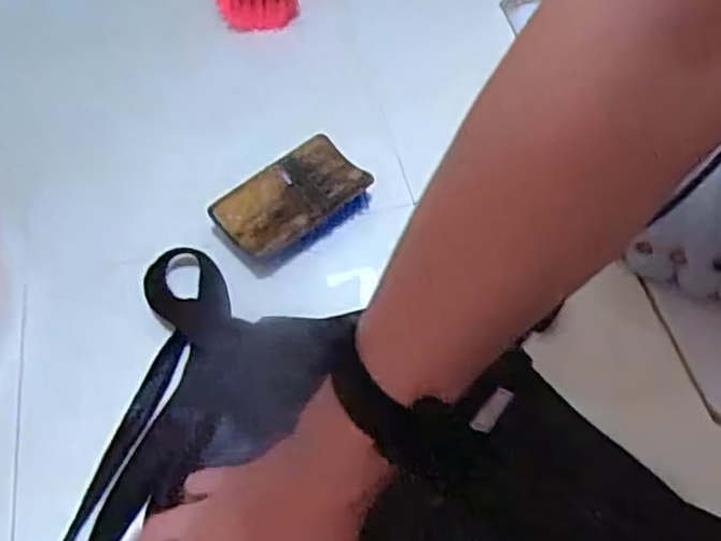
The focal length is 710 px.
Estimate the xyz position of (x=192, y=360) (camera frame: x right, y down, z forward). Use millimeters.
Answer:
(-114, 61, 481)

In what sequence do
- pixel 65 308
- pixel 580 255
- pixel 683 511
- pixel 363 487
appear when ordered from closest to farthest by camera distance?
1. pixel 580 255
2. pixel 363 487
3. pixel 683 511
4. pixel 65 308

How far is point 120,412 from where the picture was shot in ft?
1.54

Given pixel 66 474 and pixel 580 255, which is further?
pixel 66 474

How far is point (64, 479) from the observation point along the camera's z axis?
17.64 inches

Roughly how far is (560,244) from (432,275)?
51 mm

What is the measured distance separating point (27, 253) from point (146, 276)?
10.6 centimetres

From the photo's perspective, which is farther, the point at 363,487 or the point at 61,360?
the point at 61,360

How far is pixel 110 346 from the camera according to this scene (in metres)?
0.49

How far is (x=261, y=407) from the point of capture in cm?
46.0

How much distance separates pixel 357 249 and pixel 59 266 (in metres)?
0.22

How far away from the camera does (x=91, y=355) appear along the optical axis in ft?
1.62

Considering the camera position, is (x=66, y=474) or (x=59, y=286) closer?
(x=66, y=474)

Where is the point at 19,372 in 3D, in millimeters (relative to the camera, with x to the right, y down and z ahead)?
(-237, 71, 494)

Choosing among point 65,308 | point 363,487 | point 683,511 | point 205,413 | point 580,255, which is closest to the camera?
point 580,255

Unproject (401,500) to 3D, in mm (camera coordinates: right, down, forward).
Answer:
(24, 136, 421)

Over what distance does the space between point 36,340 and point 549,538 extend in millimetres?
367

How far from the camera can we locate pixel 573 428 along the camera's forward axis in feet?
1.44

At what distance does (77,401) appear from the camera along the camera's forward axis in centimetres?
47.9

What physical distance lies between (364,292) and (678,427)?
242 mm

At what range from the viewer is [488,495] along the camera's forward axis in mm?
423

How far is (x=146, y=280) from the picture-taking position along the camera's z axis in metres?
0.50
